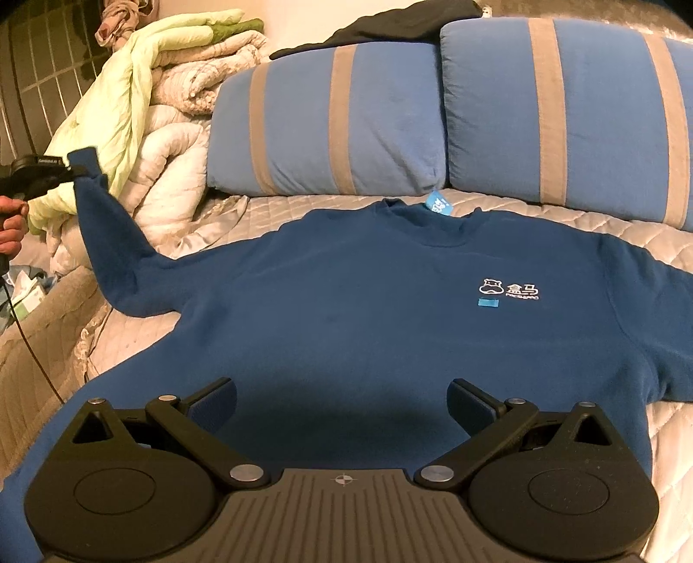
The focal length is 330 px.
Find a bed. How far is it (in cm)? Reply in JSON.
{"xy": [565, 218], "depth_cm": 37.8}
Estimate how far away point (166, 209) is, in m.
0.64
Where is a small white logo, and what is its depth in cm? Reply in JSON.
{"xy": [509, 291], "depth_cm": 29.2}
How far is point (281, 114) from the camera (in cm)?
57.3
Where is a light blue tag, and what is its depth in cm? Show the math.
Location: (438, 203)
Endpoints: (428, 195), (449, 216)
Apparent span = √((449 − 428)² + (216 − 195)²) = 30 px
True span ≈ 4.0 cm
Depth = focal length × true span / apparent span = 330 × 4.0 / 30 = 44.0 cm
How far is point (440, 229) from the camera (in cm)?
39.4
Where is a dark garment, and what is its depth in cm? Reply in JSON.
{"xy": [390, 26], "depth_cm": 44.1}
